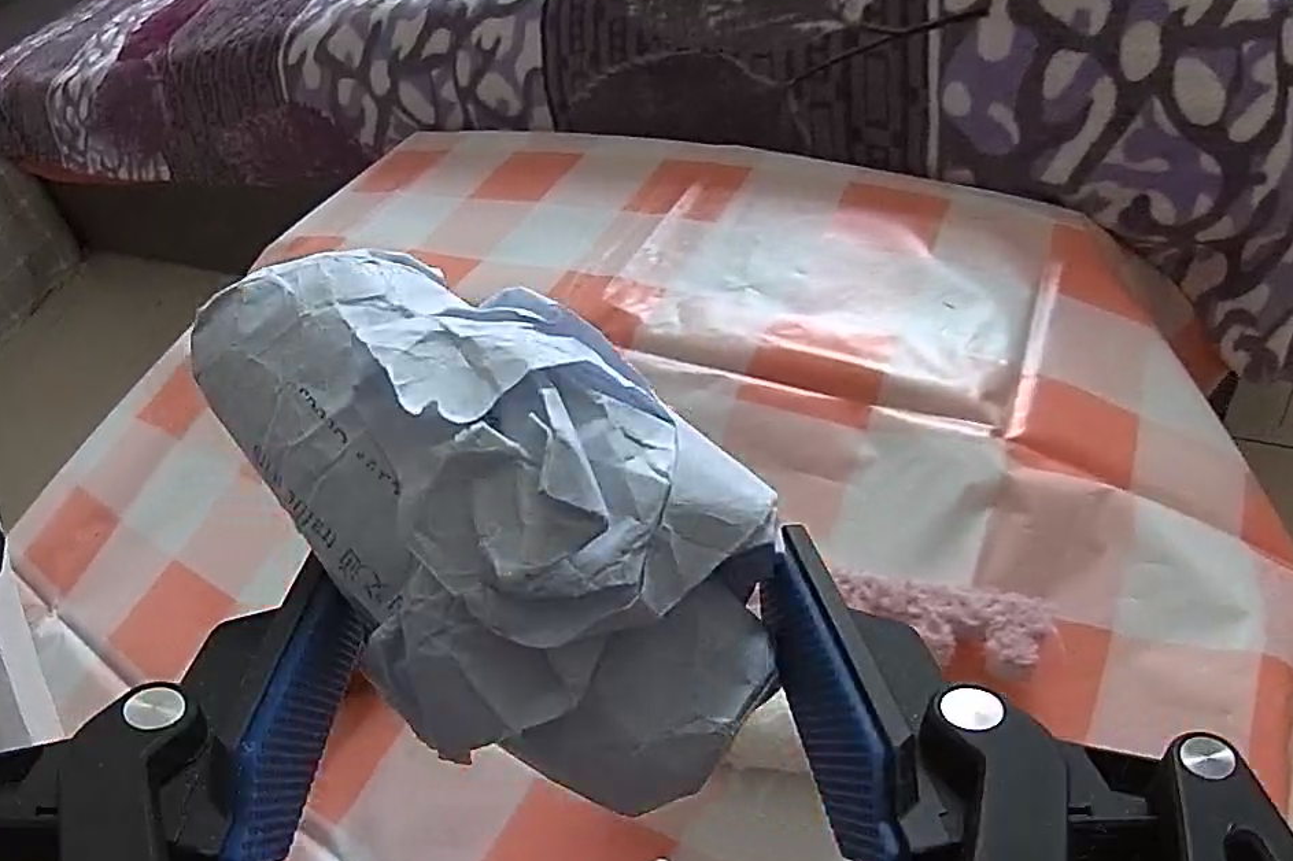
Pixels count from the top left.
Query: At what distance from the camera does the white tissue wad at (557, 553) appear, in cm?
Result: 9
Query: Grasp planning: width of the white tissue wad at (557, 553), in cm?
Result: 5
